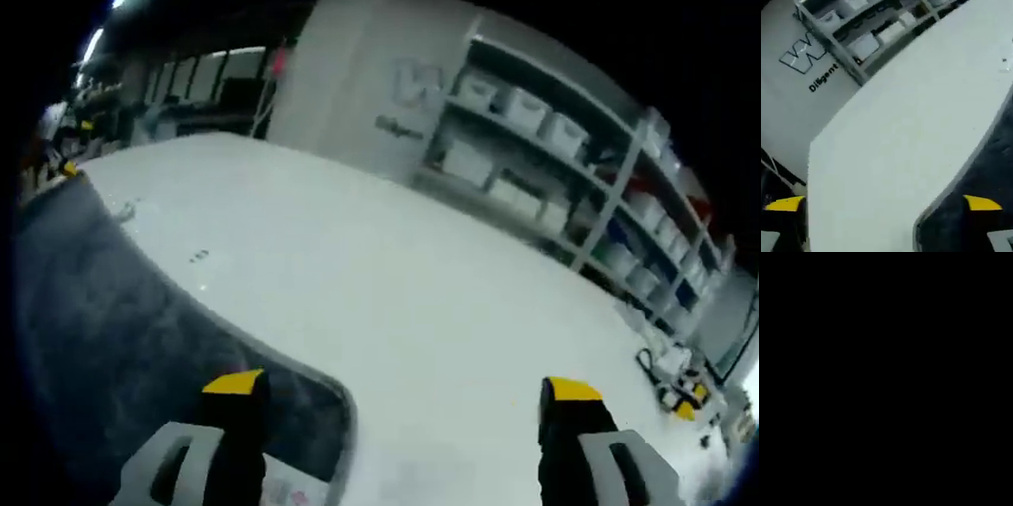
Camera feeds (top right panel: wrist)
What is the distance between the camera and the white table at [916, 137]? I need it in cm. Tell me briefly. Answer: Roughly 25.1 centimeters.
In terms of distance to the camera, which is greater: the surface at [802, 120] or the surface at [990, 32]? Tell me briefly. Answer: The farther one is the surface at [802, 120].
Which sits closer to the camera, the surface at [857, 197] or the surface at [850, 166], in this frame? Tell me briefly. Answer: The surface at [857, 197] is closer.
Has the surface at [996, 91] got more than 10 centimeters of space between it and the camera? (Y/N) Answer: Y.
